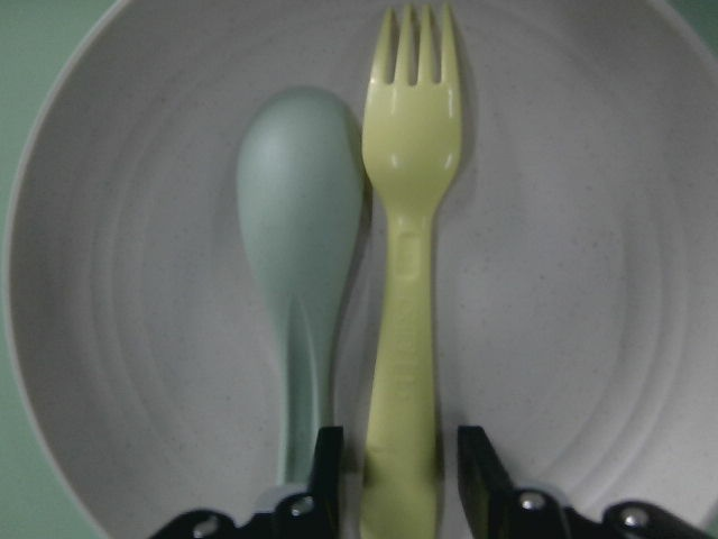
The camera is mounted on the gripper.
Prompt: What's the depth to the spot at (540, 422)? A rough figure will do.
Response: 15 centimeters

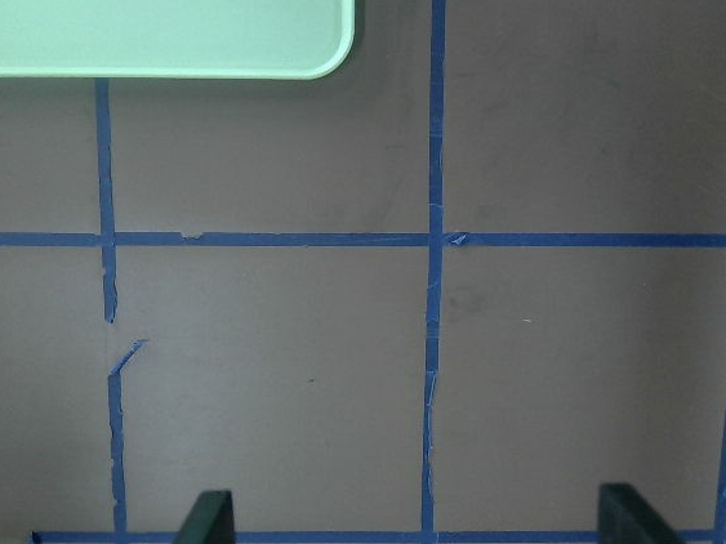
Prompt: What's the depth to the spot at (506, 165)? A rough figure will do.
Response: 44 centimeters

